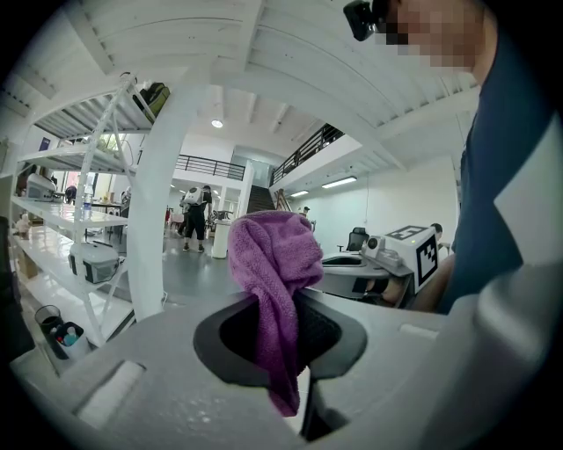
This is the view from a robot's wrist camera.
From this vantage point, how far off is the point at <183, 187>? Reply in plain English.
The camera is 572 centimetres from the point at <183, 187>.

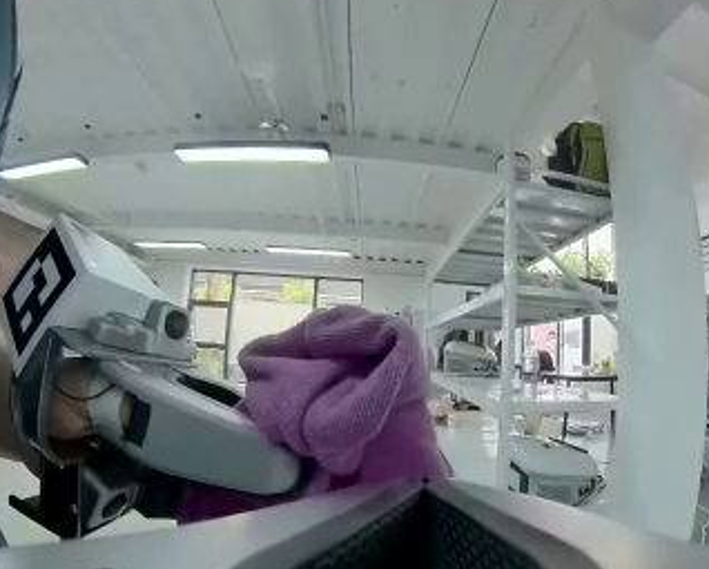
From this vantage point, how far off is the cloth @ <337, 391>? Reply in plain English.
The camera is 13 centimetres from the cloth @ <337, 391>.

